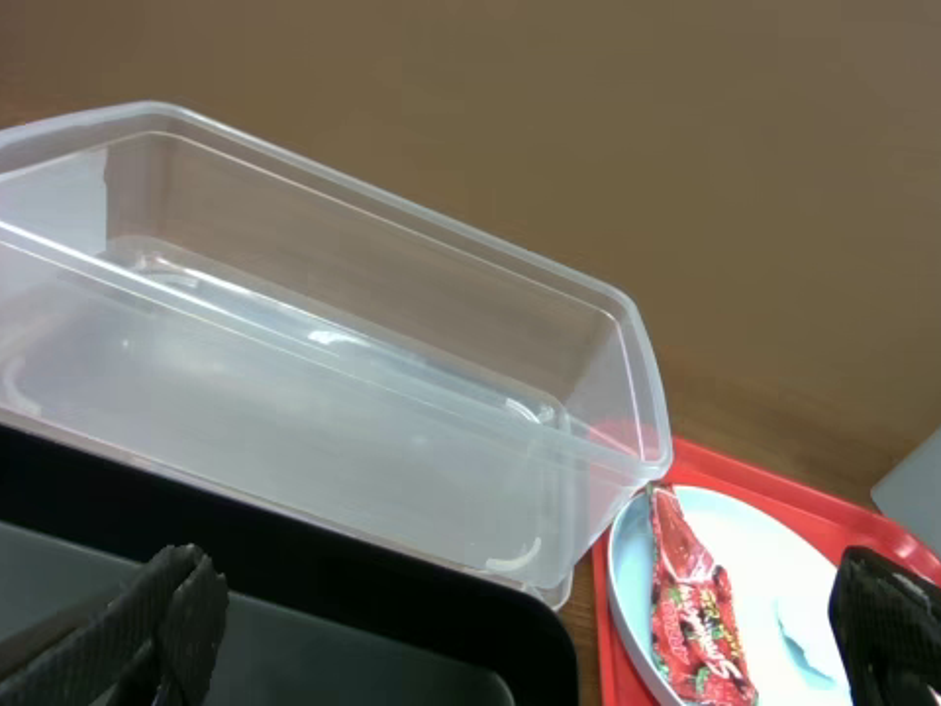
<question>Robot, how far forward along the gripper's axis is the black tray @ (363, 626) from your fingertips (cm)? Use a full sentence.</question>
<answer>The approach depth from the fingertips to the black tray @ (363, 626) is about 11 cm.</answer>
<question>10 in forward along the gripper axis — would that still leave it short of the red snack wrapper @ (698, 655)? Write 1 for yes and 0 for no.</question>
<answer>0</answer>
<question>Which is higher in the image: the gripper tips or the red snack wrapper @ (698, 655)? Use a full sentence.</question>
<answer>The gripper tips are higher in the image.</answer>
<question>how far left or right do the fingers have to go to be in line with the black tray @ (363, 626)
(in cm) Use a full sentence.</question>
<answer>Lining my fingers up with the black tray @ (363, 626) takes a sideways move of 7 cm to the left.</answer>
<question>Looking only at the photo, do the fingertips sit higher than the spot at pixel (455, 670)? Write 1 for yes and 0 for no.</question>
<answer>1.</answer>
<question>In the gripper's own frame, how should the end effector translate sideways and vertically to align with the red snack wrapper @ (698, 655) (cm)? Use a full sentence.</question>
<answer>To line the gripper up with the red snack wrapper @ (698, 655) in its own frame, it should move 8 cm to the right and 19 cm down.</answer>
